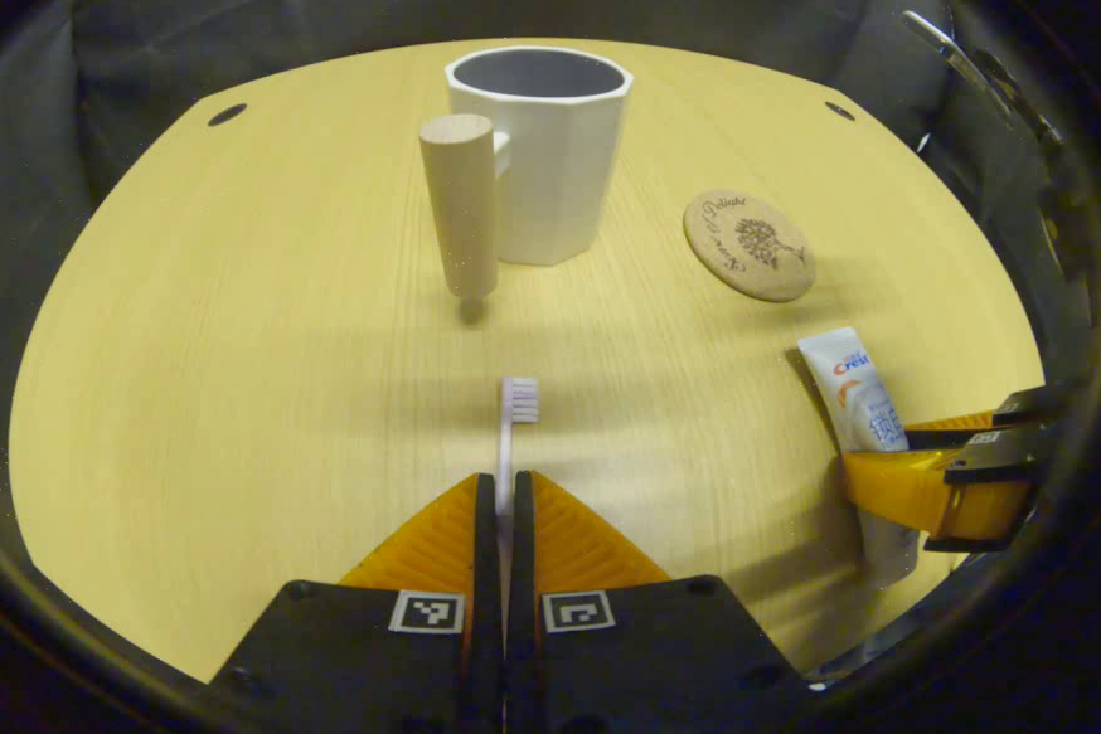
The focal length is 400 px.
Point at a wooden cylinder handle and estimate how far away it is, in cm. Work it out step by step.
Pixel: (461, 203)
Edges: (434, 219), (494, 216)
Span in the image = √((494 - 434)² + (219 - 216)²) = 60 px
True span ≈ 2.0 cm
Depth = focal length · true span / span in the image = 400 · 2.0 / 60 = 13.3 cm
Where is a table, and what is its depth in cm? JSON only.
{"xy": [216, 433], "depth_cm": 16.1}
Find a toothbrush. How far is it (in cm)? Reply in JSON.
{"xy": [508, 406], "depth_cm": 16.2}
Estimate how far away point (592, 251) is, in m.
0.220
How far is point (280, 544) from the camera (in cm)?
13.2
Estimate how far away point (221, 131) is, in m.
0.352
